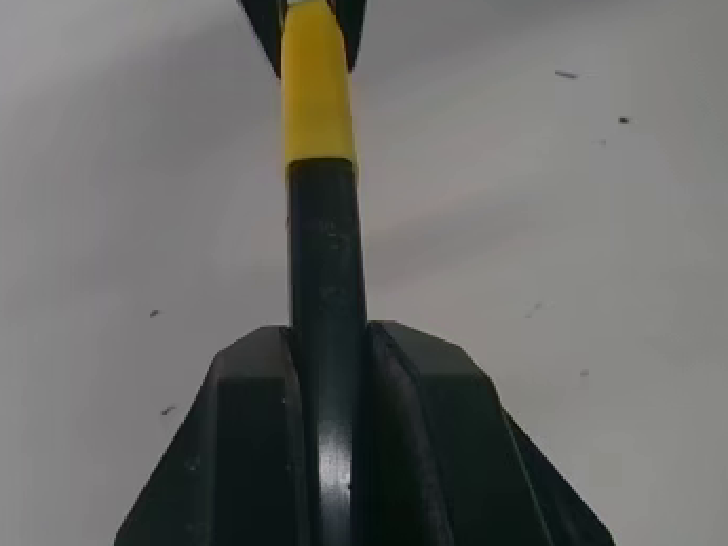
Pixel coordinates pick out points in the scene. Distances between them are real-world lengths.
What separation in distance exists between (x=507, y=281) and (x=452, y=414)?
10.9 centimetres

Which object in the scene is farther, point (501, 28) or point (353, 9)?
point (501, 28)

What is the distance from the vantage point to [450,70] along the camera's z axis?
0.691ft

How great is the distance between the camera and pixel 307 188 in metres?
0.104

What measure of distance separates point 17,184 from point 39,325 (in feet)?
0.175

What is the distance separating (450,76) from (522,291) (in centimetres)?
6.2

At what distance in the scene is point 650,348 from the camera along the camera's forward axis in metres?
0.165

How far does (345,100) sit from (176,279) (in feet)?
0.328

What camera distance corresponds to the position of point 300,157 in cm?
10.7

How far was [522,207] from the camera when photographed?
0.187 meters

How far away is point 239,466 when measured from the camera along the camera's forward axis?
0.215 ft

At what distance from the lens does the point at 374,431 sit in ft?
0.273

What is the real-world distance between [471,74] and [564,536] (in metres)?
0.158

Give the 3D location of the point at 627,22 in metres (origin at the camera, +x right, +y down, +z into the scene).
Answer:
(0.061, -0.059, 0.206)

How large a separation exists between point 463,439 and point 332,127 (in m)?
0.052

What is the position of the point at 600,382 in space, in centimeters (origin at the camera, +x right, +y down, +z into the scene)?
(4.4, 2.1, 16.4)

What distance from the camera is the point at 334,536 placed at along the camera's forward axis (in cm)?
7.5

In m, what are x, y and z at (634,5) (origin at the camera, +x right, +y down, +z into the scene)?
(0.063, -0.064, 0.208)

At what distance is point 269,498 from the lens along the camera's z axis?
0.063 metres
